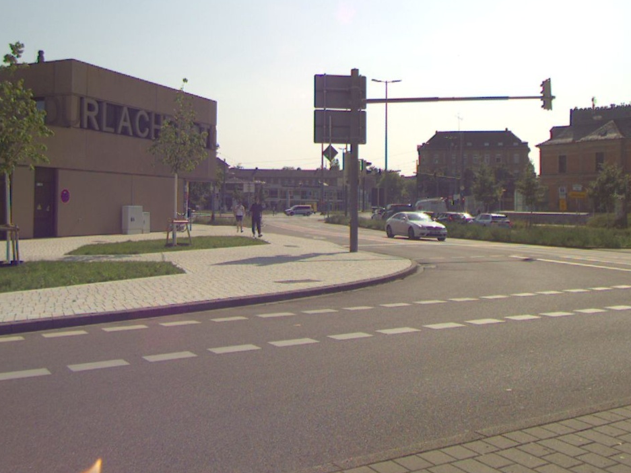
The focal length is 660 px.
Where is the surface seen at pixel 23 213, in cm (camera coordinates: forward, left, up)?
(2567, 1169, 85)

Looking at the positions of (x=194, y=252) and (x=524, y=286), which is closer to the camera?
(x=524, y=286)

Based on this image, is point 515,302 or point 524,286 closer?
point 515,302

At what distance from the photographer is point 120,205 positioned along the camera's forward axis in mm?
31123

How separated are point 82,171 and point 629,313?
24750mm

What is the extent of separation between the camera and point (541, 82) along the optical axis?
26.1m

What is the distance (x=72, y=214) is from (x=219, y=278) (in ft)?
59.9

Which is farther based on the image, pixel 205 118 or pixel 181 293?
pixel 205 118

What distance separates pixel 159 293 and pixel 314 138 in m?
14.2

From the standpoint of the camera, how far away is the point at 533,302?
10.2 m

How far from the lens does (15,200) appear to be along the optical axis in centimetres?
2536

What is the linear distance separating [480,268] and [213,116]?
1059 inches

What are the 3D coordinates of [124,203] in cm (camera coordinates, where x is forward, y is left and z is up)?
(3103, 913, 150)

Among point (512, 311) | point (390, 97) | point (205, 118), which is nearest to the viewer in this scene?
point (512, 311)

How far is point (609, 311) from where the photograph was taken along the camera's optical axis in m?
9.23

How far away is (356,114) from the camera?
23.8m

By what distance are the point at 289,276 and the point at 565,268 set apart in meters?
6.88

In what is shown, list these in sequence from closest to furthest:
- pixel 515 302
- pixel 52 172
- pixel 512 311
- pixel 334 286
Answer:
pixel 512 311 < pixel 515 302 < pixel 334 286 < pixel 52 172

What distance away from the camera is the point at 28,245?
21.3 m

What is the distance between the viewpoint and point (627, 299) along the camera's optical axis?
10.8m

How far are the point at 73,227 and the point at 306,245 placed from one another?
39.0ft

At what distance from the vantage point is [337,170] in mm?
23475

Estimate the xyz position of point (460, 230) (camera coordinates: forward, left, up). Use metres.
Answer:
(40.55, -8.53, 0.40)
